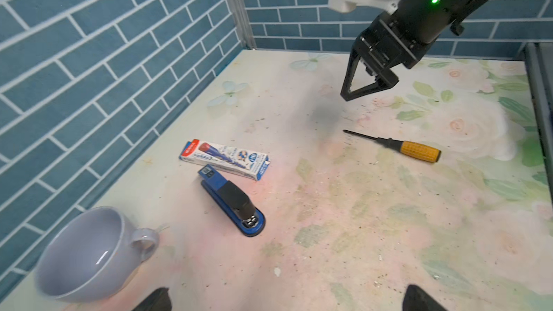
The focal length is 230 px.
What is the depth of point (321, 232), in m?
0.344
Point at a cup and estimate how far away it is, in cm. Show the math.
Position in the image: (89, 261)
Edge pixels: (61, 229), (124, 285)
Size in the image = √((124 − 61)² + (285 − 229)²) = 84 px
Physical size ≈ 12.2 cm
Depth = focal length × physical size ÷ size in the image = 230 × 12.2 ÷ 84 = 33.4 cm
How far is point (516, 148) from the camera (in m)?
0.370
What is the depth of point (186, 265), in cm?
35.0
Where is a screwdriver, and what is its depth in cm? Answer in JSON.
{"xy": [420, 151], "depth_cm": 37.8}
